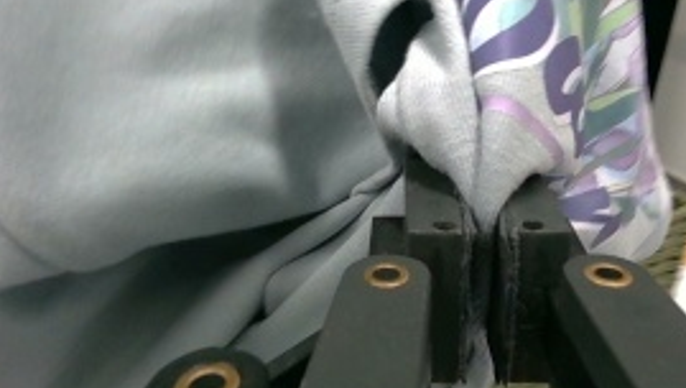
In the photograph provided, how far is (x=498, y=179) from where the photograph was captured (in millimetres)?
90

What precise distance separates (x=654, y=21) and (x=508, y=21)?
57.40 inches

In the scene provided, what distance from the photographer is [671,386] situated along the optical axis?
0.05 m

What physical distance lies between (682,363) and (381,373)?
1.22 inches

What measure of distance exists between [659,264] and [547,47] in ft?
0.89

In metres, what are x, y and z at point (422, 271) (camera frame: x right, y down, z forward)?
(0.011, 0.010, 0.074)

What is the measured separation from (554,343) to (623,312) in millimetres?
18

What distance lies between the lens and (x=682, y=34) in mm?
1410

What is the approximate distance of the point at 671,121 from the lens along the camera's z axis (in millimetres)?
1501

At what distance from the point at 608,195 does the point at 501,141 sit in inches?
1.67

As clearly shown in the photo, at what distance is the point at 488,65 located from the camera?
0.300ft

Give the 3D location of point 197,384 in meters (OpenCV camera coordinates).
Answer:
(-0.015, 0.020, 0.062)

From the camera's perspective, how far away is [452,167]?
0.306 ft

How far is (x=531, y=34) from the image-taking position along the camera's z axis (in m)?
0.09

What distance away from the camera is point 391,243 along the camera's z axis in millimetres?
91

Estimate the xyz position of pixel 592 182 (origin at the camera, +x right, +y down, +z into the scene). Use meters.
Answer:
(0.055, -0.002, 0.115)

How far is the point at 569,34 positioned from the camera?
0.09 m

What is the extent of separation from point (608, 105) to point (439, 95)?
0.05 meters
